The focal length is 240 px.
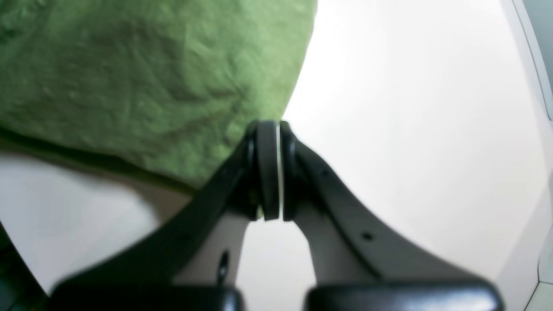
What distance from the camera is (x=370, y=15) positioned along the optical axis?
0.249 meters

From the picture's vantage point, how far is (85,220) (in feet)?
0.506

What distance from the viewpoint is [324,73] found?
224 millimetres

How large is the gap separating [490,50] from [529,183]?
21.7cm

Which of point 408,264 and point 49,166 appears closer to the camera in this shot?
point 408,264

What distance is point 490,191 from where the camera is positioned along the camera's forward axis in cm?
32.2

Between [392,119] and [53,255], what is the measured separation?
30.7cm

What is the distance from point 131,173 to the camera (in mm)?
164

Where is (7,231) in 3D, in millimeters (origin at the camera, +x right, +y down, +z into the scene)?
(-162, 46, 139)

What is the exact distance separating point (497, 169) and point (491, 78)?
0.129 m

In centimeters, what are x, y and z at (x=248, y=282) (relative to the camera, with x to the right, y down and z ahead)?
(-2.4, 10.3, 19.3)

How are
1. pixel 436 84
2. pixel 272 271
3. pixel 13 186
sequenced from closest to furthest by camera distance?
pixel 13 186 → pixel 272 271 → pixel 436 84

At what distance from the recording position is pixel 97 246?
0.517 ft

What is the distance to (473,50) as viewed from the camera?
1.042 feet

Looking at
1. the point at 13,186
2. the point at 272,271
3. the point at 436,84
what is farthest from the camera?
the point at 436,84

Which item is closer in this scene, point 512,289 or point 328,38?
point 328,38

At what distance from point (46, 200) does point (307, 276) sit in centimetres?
20.1

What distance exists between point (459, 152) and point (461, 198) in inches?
2.27

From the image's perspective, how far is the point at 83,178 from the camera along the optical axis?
0.505 feet

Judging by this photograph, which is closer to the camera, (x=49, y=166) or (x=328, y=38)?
(x=49, y=166)

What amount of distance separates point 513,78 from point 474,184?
0.630 feet

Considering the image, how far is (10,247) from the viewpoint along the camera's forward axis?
0.141 meters

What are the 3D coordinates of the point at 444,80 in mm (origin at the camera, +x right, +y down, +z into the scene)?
(208, -93, 293)
